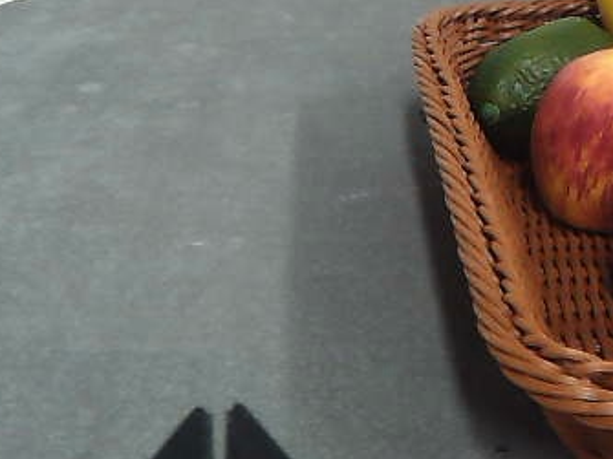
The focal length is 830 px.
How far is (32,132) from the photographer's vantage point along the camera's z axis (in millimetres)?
480

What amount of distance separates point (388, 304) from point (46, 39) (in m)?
0.423

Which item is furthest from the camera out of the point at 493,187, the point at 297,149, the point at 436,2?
the point at 436,2

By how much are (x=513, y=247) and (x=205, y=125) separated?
25.2cm

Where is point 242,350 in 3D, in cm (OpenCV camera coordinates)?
(-2.4, 4.6, 31.4)

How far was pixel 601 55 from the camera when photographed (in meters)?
0.341

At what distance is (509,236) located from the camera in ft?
0.935

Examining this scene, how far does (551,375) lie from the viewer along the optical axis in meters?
0.214

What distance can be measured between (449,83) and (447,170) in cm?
7.2

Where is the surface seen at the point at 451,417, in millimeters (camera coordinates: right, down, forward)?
(48, 63, 283)

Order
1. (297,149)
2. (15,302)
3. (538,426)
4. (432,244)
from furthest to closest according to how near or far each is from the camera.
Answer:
(297,149) > (432,244) > (15,302) > (538,426)

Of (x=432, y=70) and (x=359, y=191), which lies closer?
(x=432, y=70)

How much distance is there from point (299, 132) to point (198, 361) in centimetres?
19.3

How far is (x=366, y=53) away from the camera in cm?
56.7

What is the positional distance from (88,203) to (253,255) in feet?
0.325

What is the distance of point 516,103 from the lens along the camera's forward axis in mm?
380

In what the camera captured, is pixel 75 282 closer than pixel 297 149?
Yes

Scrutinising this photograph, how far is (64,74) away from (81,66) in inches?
0.59

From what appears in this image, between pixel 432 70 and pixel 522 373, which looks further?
pixel 432 70

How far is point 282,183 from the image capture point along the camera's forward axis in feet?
1.375

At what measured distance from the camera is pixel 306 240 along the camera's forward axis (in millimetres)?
375

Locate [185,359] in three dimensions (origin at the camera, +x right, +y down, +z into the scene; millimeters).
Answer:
(-45, 49, 309)

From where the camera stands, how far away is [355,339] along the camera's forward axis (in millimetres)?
318
